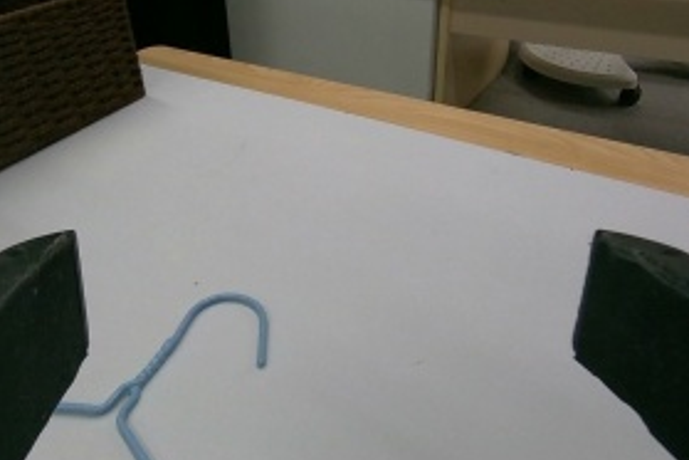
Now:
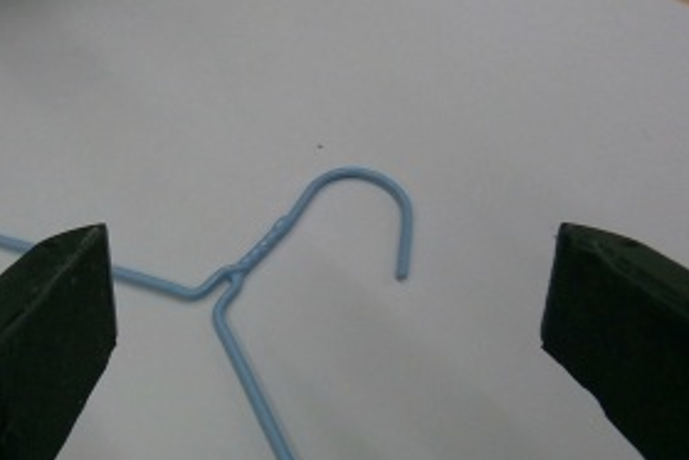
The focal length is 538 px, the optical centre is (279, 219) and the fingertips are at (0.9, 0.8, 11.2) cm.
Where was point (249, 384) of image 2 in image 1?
out of view
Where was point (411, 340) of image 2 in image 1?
[273, 410]
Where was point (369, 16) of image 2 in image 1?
[231, 183]
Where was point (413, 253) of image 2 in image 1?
[270, 347]
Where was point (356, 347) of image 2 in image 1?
[231, 424]
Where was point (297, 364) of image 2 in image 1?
[185, 446]
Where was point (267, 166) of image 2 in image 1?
[157, 304]
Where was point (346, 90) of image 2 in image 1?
[215, 239]
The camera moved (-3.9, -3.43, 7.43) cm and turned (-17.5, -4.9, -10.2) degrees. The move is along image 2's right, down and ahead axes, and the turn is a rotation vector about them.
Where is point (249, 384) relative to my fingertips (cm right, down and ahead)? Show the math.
Same point in image 1: out of view, so can't triangulate
Depth ≈ 19.0 cm
Right of the camera = (x - centre x) × depth / focal length = (249 - 279) × 19.0 / 538 = -1.1 cm
Down from the camera = (y - centre y) × depth / focal length = (384 - 219) × 19.0 / 538 = 5.8 cm
Offset = (right, down, depth) - fingertips = (-1.1, 5.8, 19.0) - (0.9, 0.8, 11.2) = (-2.0, 5.0, 7.8) cm
Between the fingers? no
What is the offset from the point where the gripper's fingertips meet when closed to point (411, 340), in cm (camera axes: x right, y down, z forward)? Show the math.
Same point in image 1: (273, 410)
Lens distortion: small
With the camera's turn undone = (273, 410) rotated by (17.5, 4.9, 10.2) degrees = (301, 239)
Disparity in x = 301 - 411 = -110 px
Pixels from centre = 301 - 279 = 22 px
Depth = (focal length × move right - pixels from centre × move ahead) / disparity = (538 × (-3.9) - 22 × 7.43) / (-110) = (-2098.2 - 163.46) / (-110) = -2261.66 / (-110) = 20.6 cm
Right of the camera = (x - centre x) × depth / focal length = (411 - 279) × 20.6 / 538 = 5.1 cm
Down from the camera = (y - centre y) × depth / focal length = (340 - 219) × 20.6 / 538 = 4.6 cm
Offset = (right, down, depth) - fingertips = (5.1, 4.6, 20.6) - (0.9, 0.8, 11.2) = (4.2, 3.8, 9.4) cm
Between the fingers? no
